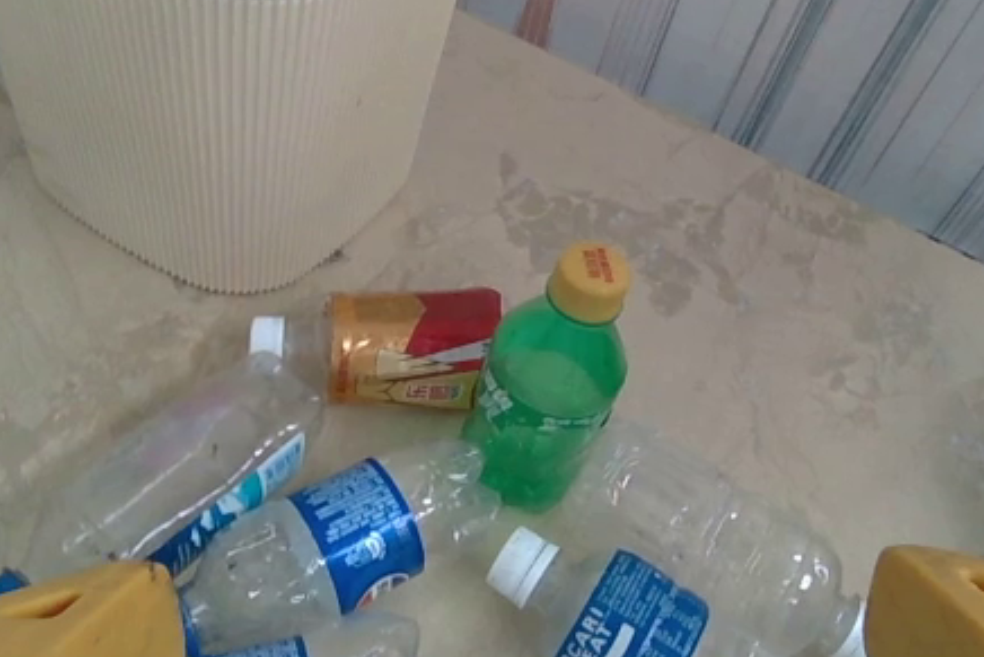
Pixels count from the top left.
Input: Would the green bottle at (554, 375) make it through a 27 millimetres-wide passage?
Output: no
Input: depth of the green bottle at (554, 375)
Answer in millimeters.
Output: 371 millimetres
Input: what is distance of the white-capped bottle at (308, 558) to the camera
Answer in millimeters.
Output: 354 millimetres
